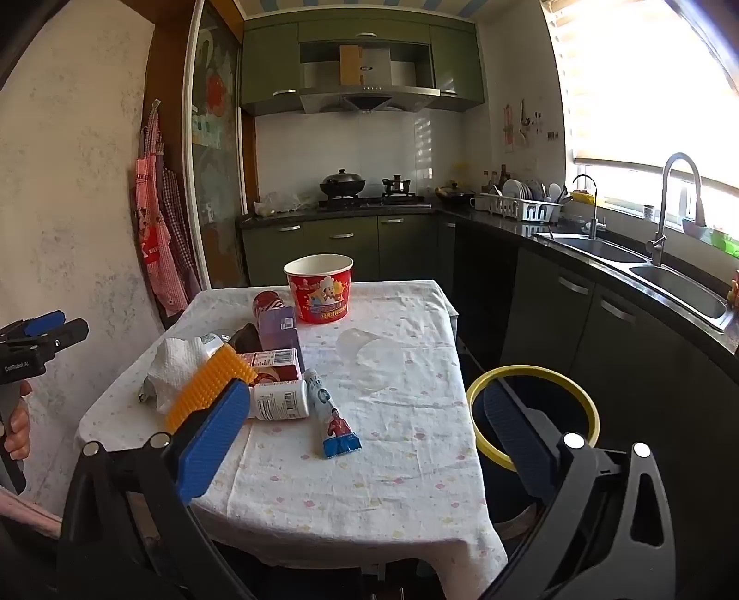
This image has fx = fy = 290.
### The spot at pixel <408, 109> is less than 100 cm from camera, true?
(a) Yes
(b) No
b

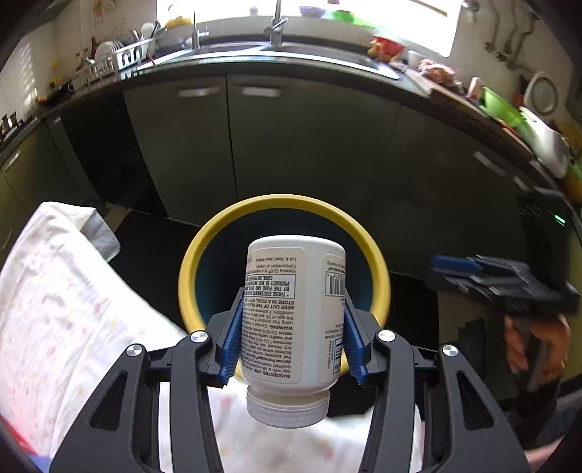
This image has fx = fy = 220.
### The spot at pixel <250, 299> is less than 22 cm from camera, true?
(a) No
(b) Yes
b

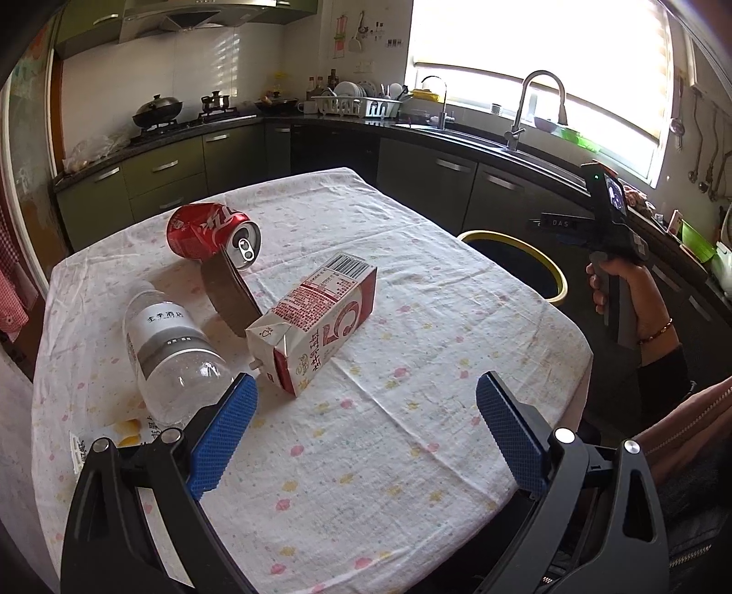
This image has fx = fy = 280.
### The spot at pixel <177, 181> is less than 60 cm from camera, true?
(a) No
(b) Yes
a

